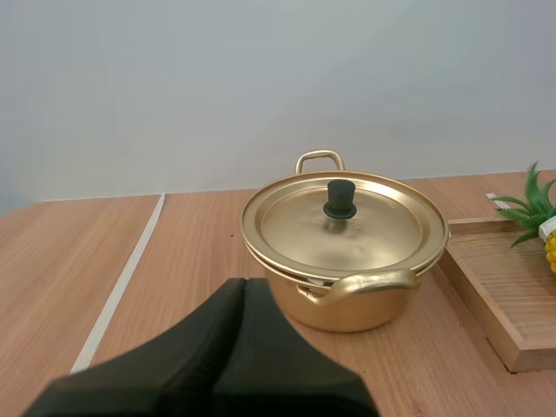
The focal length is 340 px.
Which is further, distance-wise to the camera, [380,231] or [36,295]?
[36,295]

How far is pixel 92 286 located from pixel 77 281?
22 millimetres

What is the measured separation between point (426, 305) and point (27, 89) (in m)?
0.52

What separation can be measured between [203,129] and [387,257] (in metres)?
0.31

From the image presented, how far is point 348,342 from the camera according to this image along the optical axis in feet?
0.87

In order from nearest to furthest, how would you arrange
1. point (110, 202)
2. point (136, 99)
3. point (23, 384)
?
1. point (23, 384)
2. point (136, 99)
3. point (110, 202)

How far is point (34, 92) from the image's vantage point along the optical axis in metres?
0.42

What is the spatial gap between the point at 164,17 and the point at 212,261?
281mm

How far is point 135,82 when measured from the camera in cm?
41.8

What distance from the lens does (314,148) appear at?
47.6 centimetres

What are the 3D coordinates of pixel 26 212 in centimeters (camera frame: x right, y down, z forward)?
(-36.7, 0.7, 47.5)

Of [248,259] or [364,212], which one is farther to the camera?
[248,259]

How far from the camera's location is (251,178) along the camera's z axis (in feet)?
1.63

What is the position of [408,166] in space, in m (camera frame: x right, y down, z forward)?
(0.184, -0.061, 0.497)

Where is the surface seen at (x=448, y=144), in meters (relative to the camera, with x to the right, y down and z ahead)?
(0.236, -0.090, 0.482)

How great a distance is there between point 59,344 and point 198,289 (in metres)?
0.12

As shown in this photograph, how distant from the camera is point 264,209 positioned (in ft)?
1.00

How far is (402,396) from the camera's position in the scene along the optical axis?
0.23m

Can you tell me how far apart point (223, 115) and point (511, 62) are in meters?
0.38

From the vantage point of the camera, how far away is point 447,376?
23.7 centimetres

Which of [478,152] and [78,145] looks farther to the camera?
[478,152]

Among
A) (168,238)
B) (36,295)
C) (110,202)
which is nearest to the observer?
(36,295)

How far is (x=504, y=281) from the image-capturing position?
0.991 ft
